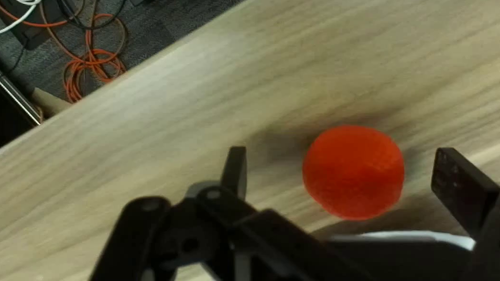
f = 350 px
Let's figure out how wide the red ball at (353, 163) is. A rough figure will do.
I'd put it at 0.04 metres.
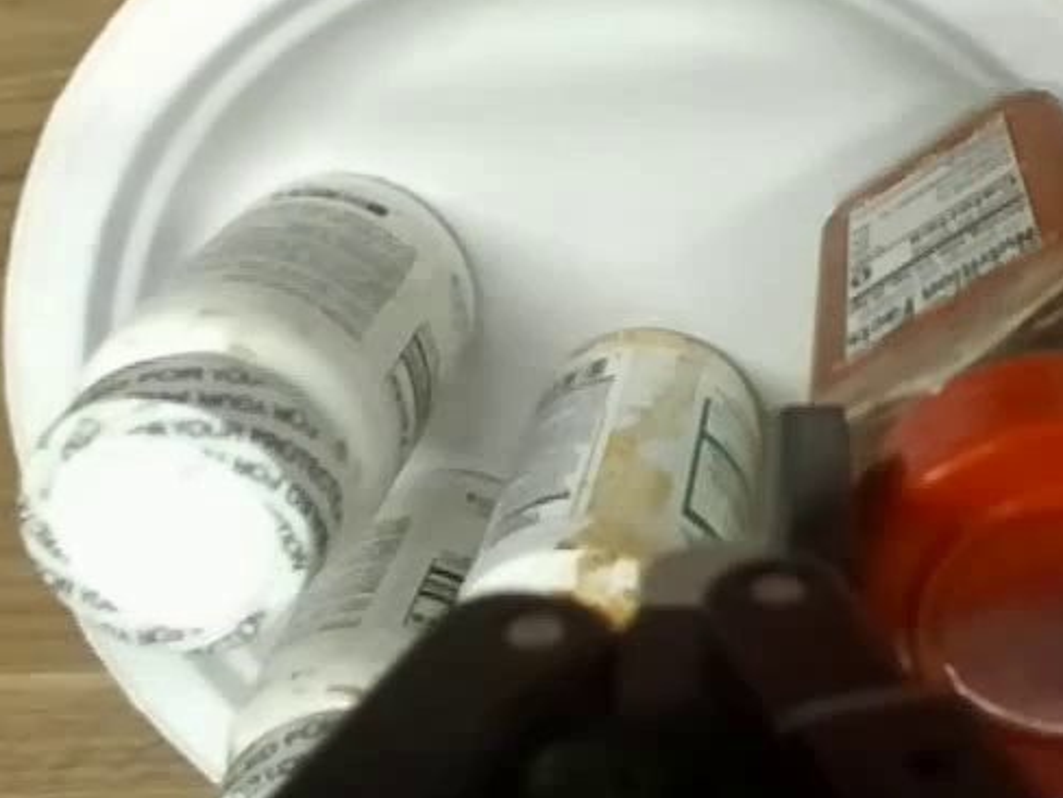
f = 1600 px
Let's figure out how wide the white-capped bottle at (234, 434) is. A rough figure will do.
I'd put it at 0.04 metres.
